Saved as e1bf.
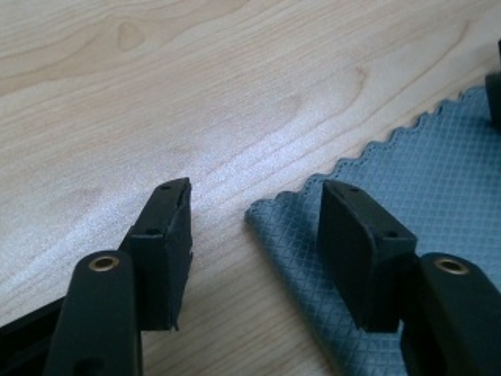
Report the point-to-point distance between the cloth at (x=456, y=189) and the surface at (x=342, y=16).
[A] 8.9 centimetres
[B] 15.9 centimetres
[A]
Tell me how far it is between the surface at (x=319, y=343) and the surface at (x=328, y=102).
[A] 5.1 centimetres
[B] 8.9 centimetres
[B]
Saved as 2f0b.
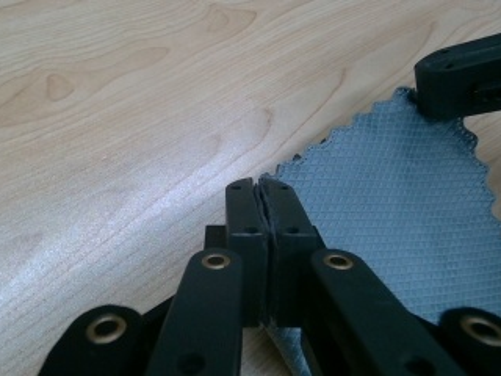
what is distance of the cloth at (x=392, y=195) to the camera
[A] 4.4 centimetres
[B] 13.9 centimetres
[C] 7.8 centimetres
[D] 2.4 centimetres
[B]
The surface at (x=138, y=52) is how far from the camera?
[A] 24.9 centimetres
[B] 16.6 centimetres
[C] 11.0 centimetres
[B]
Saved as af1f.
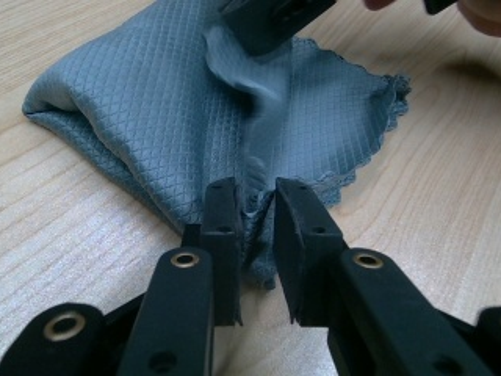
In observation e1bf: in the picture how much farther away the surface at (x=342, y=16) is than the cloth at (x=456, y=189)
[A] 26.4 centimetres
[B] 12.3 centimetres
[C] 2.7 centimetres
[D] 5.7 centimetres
[C]
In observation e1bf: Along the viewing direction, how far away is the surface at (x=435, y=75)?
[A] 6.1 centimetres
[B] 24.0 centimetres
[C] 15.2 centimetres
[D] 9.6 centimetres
[C]
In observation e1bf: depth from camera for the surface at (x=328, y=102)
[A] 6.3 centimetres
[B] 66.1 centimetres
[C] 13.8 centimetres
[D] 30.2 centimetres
[C]
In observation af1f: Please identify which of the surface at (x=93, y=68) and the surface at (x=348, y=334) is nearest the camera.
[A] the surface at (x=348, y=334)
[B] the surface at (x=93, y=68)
[A]
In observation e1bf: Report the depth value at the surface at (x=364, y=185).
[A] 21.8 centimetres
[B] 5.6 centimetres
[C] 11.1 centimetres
[C]
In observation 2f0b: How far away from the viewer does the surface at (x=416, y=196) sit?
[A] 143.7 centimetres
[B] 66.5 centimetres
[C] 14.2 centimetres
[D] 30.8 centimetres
[C]
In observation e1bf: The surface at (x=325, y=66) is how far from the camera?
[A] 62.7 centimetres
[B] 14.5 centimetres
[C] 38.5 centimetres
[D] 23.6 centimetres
[B]
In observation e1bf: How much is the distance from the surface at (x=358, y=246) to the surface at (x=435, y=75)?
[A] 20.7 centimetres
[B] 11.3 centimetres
[B]
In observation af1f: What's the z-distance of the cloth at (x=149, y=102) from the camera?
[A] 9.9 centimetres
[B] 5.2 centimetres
[A]
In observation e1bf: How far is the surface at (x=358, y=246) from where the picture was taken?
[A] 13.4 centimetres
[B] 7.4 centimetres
[B]
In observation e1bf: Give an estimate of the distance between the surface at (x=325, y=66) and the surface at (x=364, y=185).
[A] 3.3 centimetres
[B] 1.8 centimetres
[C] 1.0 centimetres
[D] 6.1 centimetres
[D]
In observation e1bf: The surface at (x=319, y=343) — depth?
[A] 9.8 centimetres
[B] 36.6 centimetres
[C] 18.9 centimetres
[A]
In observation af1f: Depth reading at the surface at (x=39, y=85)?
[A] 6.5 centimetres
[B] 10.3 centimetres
[B]
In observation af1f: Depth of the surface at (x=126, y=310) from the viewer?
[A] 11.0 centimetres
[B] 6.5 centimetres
[B]
